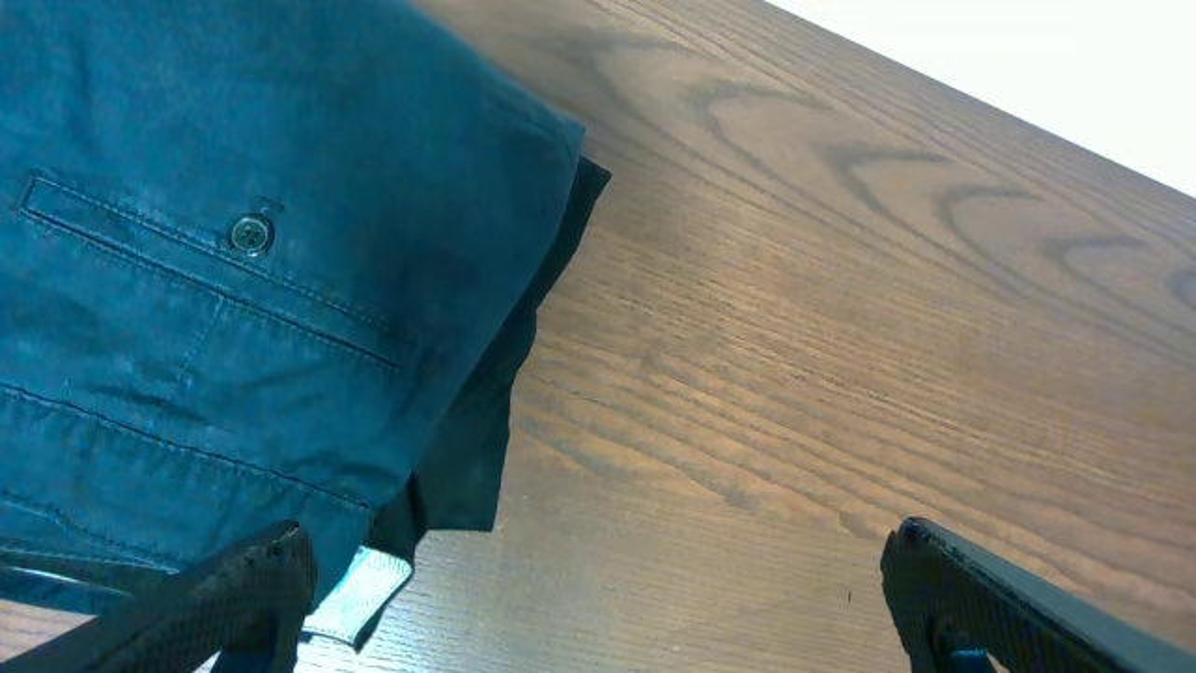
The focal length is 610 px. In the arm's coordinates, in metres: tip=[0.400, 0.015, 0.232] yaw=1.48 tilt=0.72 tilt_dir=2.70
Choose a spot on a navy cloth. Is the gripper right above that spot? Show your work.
Navy cloth: pixel (288, 178)
Spot straight below the gripper: (470, 492)
Error right in the image ≈ -0.079 m
Error up in the image ≈ 0.113 m
Image right, in the arm's axes = (cos(yaw), sin(yaw)) = (cos(1.48), sin(1.48)) = (0.091, 0.996)
Image up, in the arm's axes = (-sin(yaw), cos(yaw)) = (-0.996, 0.091)
Move = error right × image right + error up × image up = -0.079 × (0.091, 0.996) + 0.113 × (-0.996, 0.091) = (-0.120, -0.068) m
Target = tip + move = (0.400, 0.015) + (-0.120, -0.068) = (0.280, -0.053) m
Distance to move = √((-0.120)² + (-0.068)²) = 0.138 m
Lined up (within 0.02 m)? 0.138 ≥ 0.02, so no
